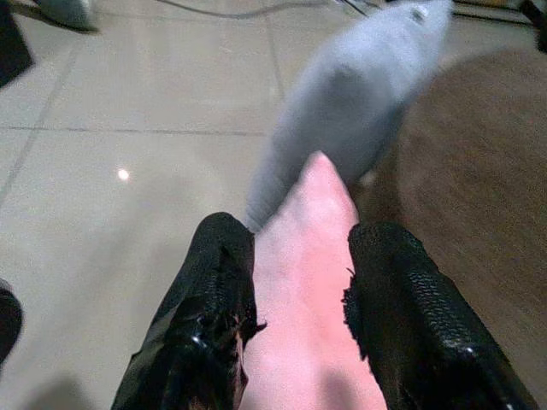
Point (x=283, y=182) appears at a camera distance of 49 centimetres.
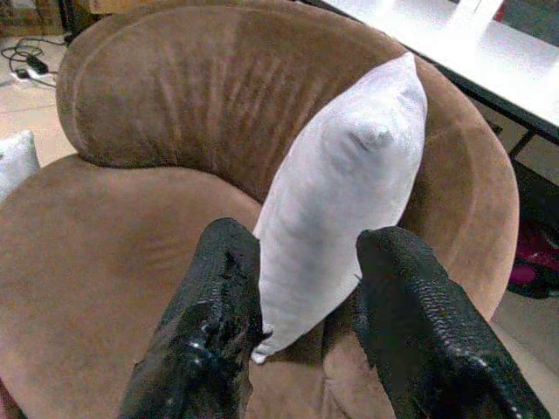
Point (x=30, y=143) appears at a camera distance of 77 centimetres.
